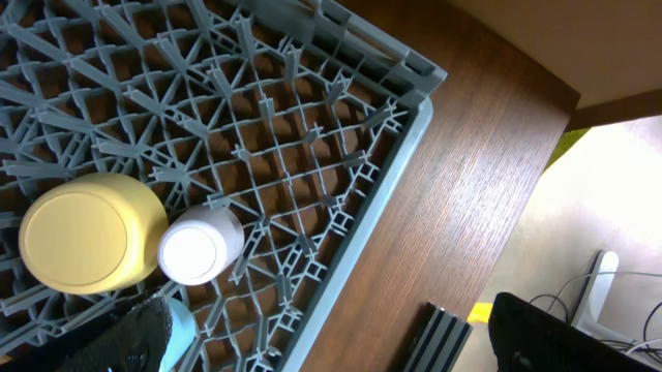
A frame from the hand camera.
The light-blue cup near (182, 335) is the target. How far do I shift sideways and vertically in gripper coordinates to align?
Left 14.7 centimeters, down 20.4 centimeters.
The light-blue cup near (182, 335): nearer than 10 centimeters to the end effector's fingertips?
No.
